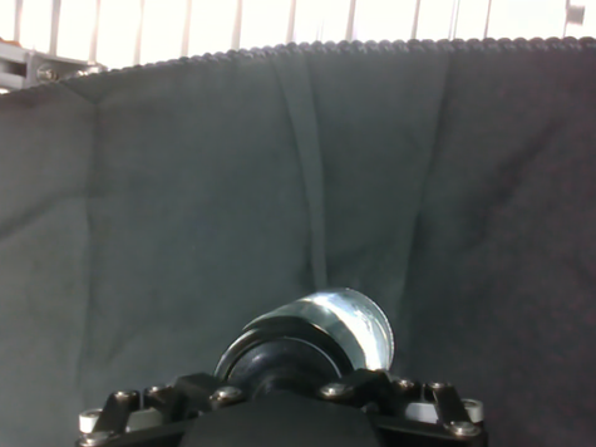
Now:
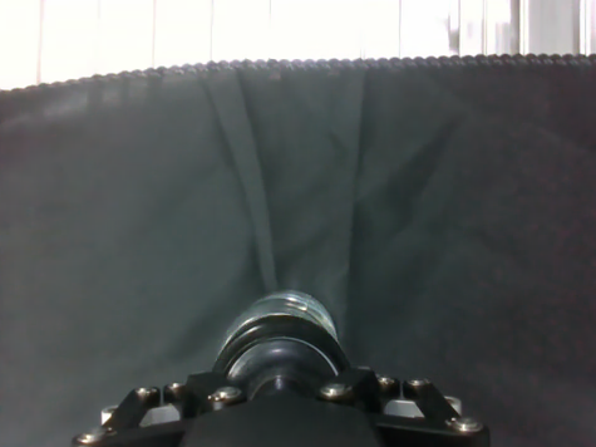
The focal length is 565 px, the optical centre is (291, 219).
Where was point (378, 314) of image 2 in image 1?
[433, 337]
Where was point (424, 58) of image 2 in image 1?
[528, 40]
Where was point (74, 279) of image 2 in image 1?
[151, 251]
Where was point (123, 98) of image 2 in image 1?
[202, 80]
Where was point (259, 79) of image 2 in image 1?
[327, 63]
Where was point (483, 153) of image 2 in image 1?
[592, 164]
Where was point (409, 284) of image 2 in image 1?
[474, 310]
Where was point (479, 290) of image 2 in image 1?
[563, 332]
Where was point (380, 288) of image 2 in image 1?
[439, 308]
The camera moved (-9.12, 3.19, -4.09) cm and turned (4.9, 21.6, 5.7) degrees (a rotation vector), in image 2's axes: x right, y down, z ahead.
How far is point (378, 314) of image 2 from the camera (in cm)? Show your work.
Match in image 1: (433, 337)
Lens distortion: small
Without the rotation = (433, 337) rotated by (-4.9, -21.6, -5.7) degrees = (231, 381)
Disparity in x = 231 - 378 = -147 px
Pixels from centre = 231 - 291 = -60 px
Depth = (focal length · move right - pixels from centre · move ahead) / disparity = (565 · (-9.12) - (-60) · (-4.09)) / (-147) = (-5152.8 - 245.4) / (-147) = -5398.2 / (-147) = 36.7 cm
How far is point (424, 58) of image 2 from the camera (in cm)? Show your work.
Match in image 1: (528, 40)
Lens distortion: small
Without the rotation = (528, 40) rotated by (-4.9, -21.6, -5.7) degrees = (286, 93)
Disparity in x = 286 - 424 = -138 px
Pixels from centre = 286 - 291 = -5 px
Depth = (focal length · move right - pixels from centre · move ahead) / disparity = (565 · (-9.12) - (-5) · (-4.09)) / (-138) = (-5152.8 - 20.45) / (-138) = -5173.25 / (-138) = 37.5 cm
